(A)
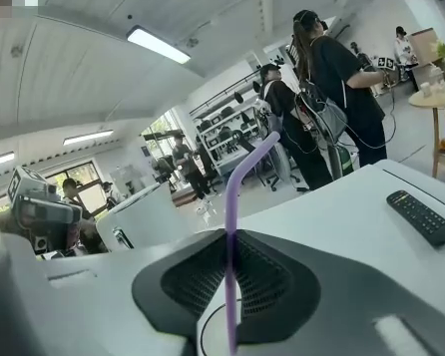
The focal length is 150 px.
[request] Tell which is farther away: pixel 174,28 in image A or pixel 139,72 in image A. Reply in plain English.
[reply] Checking pixel 174,28 in image A against pixel 139,72 in image A, the farther from the camera turns out to be pixel 139,72 in image A.
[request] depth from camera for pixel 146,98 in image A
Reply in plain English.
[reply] Seen from the camera, pixel 146,98 in image A lies at a depth of 10.6 feet.
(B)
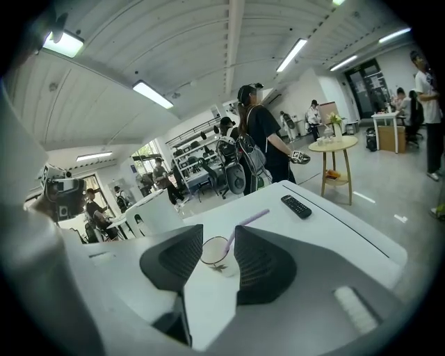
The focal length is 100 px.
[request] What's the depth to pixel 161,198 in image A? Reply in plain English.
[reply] As far as I can tell, pixel 161,198 in image A is 1.2 feet from the camera.
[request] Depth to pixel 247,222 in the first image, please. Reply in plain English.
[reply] Pixel 247,222 in the first image appears at a camera distance of 1.6 feet.
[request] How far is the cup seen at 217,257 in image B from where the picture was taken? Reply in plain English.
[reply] The camera sees the cup seen at 217,257 in image B at a depth of 0.7 feet.
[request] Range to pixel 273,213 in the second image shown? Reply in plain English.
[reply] As far as I can tell, pixel 273,213 in the second image shown is 1.2 feet from the camera.
